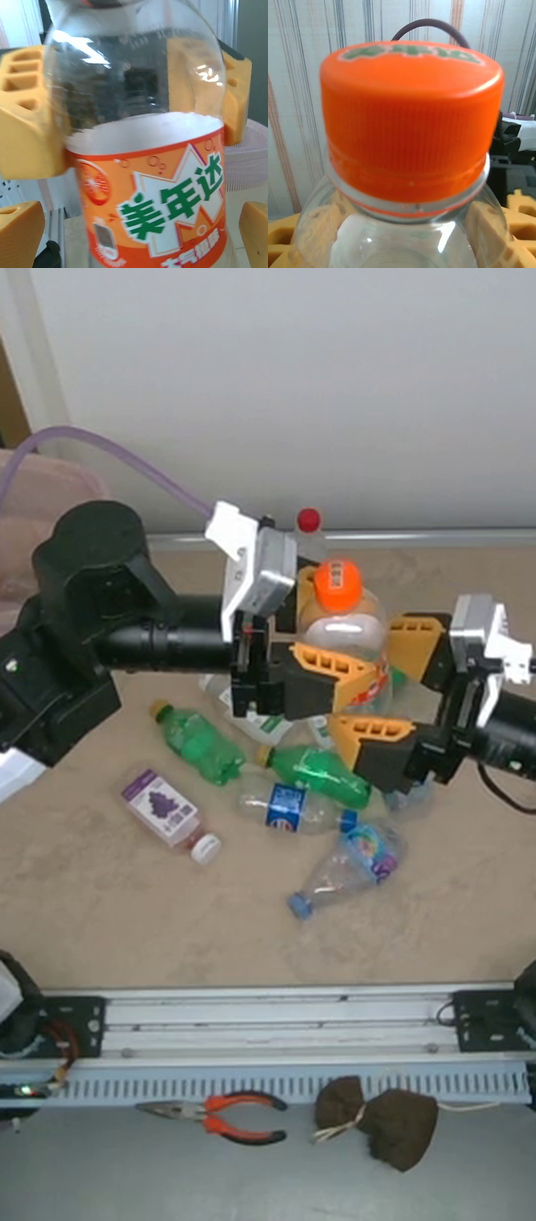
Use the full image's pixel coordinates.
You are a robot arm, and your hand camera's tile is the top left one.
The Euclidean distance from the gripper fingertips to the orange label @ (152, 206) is 2.7 cm.
